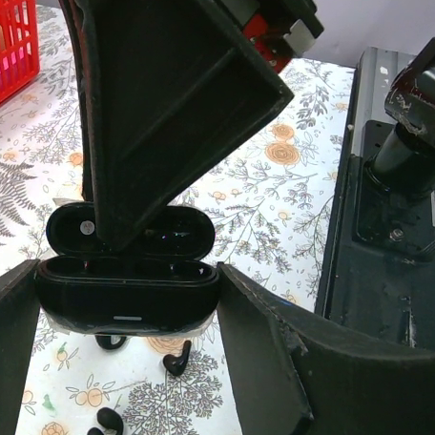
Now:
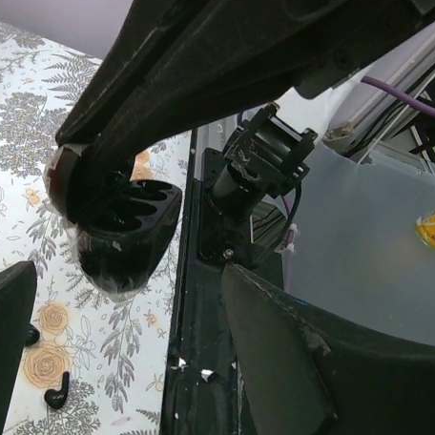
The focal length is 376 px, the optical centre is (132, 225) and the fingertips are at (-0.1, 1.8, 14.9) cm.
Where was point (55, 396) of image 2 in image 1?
[174, 361]
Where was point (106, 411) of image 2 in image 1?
[227, 391]
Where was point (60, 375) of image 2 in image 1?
[182, 343]
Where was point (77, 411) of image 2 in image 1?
[198, 383]
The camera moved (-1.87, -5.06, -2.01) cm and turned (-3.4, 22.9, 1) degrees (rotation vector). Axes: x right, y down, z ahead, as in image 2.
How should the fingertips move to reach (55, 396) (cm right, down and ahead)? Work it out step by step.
Same point in image 1: (174, 361)
Lens distortion: small
Corrected for the turn = (174, 361) rotated by (3.4, -22.9, -1) degrees = (23, 341)
Disparity in y = 341 - 396 = -55 px
Pixels from centre = 341 - 225 = 116 px
Depth = (focal length × move down - pixels from centre × move ahead) / disparity = (376 × (-5.06) - 116 × (-2.01)) / (-55) = (-1902.56 - (-233.16)) / (-55) = -1669.4 / (-55) = 30.4 cm
Right of the camera = (x - centre x) × depth / focal length = (55 - 132) × 30.4 / 376 = -6.2 cm
Down from the camera = (y - centre y) × depth / focal length = (396 - 225) × 30.4 / 376 = 13.8 cm
Offset = (right, down, depth) - fingertips = (-6.2, 13.8, 30.4) - (-0.1, 1.8, 14.9) = (-6.1, 12.0, 15.5) cm
Would the fingertips close on that exact spot? no
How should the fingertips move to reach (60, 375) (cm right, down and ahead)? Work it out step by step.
Same point in image 1: (182, 343)
Lens distortion: small
Corrected for the turn = (182, 343) rotated by (3.4, -22.9, -1) degrees = (31, 322)
Disparity in y = 322 - 375 = -53 px
Pixels from centre = 322 - 225 = 97 px
Depth = (focal length × move down - pixels from centre × move ahead) / disparity = (376 × (-5.06) - 97 × (-2.01)) / (-53) = (-1902.56 - (-194.97)) / (-53) = -1707.59 / (-53) = 32.2 cm
Right of the camera = (x - centre x) × depth / focal length = (60 - 132) × 32.2 / 376 = -6.2 cm
Down from the camera = (y - centre y) × depth / focal length = (375 - 225) × 32.2 / 376 = 12.8 cm
Offset = (right, down, depth) - fingertips = (-6.2, 12.8, 32.2) - (-0.1, 1.8, 14.9) = (-6.1, 11.0, 17.3) cm
Would the fingertips close on that exact spot? no
